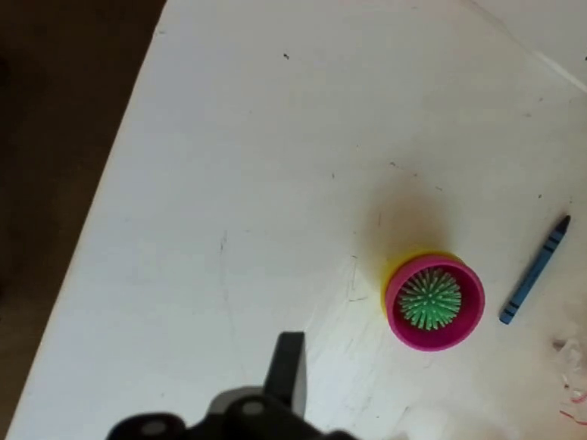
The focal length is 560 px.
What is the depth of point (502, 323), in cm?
40.6
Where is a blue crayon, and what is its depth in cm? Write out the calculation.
Location: (535, 269)
Endpoints: (502, 322), (568, 216)
Size in pixels = √((568 − 502)² + (322 − 216)²) = 125 px
True size ≈ 8.6 cm
Depth = focal length × true size / size in pixels = 560 × 8.6 / 125 = 38.5 cm
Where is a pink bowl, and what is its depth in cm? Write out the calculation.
Location: (471, 304)
Endpoints: (383, 301), (484, 301)
Size in pixels = 484 − 383 = 101 px
True size ≈ 6.1 cm
Depth = focal length × true size / size in pixels = 560 × 6.1 / 101 = 33.8 cm
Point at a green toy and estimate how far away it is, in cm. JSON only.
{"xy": [430, 299], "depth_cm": 33.4}
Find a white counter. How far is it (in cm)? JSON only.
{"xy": [229, 189], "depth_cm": 33.7}
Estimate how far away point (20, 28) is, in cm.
119.4
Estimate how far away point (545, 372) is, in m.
0.429
